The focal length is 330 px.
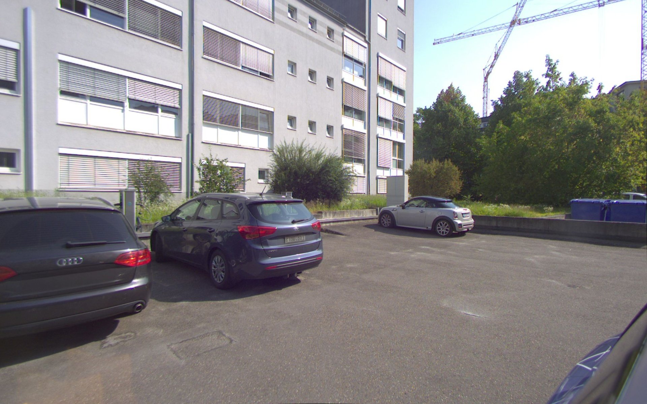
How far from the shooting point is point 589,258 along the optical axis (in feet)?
25.7

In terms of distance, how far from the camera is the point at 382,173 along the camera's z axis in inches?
1046

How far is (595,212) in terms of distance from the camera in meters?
14.2

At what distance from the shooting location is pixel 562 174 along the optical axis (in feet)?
60.4

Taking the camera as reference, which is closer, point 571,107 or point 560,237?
point 560,237

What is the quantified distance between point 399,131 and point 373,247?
21070mm

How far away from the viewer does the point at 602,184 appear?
18.2 meters

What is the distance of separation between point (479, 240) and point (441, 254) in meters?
3.08

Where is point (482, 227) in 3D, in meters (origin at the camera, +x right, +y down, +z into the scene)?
(6.38, 1.12, 13.04)

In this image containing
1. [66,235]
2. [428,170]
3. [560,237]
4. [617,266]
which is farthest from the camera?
[428,170]

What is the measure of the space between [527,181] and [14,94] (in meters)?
24.1

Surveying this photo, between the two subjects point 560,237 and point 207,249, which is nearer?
point 207,249

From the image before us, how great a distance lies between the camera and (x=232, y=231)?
510 centimetres

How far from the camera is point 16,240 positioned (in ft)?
10.3

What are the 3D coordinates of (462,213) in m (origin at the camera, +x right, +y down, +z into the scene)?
(5.08, 0.53, 11.84)

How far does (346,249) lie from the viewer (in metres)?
8.71

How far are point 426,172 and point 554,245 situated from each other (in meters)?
14.1

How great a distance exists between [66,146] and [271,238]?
416 inches

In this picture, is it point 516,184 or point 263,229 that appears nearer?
point 263,229

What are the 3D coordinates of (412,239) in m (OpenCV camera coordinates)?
(3.03, 1.29, 10.80)

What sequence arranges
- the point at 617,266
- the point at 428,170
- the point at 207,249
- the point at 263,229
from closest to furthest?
the point at 263,229 → the point at 207,249 → the point at 617,266 → the point at 428,170

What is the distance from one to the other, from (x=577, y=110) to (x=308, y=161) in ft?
53.3

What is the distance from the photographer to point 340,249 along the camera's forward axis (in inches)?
348
